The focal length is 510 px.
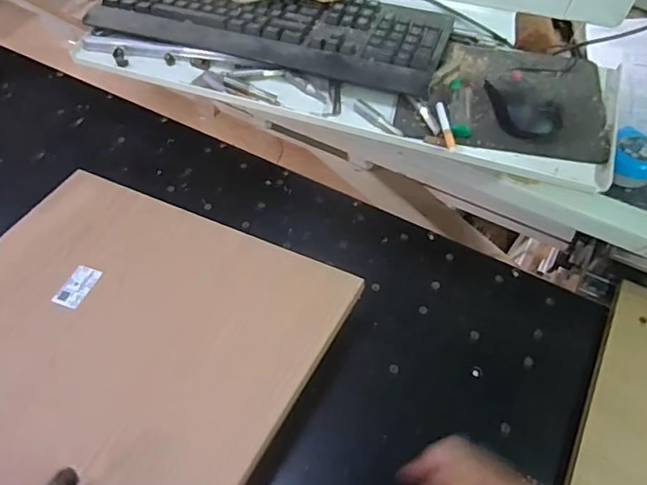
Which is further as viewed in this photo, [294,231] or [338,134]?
[338,134]

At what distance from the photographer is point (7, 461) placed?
19.31 inches

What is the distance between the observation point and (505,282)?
2.390 ft

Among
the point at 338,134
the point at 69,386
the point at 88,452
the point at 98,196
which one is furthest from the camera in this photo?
the point at 338,134

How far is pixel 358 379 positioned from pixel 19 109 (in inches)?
30.23

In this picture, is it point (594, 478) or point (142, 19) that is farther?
point (142, 19)

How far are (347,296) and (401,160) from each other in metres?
0.588

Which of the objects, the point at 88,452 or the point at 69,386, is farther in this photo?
the point at 69,386

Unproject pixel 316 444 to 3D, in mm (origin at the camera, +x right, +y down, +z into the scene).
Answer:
(-11, 234, 576)

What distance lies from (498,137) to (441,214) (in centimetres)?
67.0

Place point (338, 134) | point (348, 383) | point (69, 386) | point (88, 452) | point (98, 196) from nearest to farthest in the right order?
point (88, 452) < point (69, 386) < point (348, 383) < point (98, 196) < point (338, 134)

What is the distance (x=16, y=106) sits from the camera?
88.7 centimetres

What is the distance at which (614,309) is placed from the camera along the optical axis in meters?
0.696

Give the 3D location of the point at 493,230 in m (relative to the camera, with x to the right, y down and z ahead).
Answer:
(0.514, -0.031, 1.625)

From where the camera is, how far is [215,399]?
0.512 metres

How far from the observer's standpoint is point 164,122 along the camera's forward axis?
0.874m

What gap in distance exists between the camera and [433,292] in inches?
27.89

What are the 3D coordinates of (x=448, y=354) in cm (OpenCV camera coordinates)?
(15.5, 14.5, 65.7)

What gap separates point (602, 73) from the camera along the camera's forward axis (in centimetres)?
63.7

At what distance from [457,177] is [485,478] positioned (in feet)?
2.433

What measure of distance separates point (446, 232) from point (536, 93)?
2.297ft

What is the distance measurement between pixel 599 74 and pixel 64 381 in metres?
0.721

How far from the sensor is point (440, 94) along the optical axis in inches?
23.72
